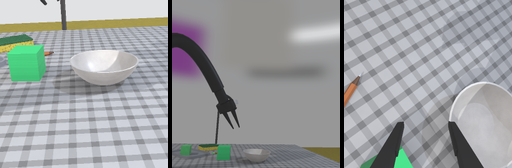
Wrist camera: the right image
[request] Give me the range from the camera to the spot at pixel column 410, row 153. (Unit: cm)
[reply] Roughly 24.8 cm
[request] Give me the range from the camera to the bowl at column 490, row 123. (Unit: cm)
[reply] Roughly 29.0 cm
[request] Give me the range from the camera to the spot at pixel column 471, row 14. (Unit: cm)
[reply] Roughly 33.3 cm
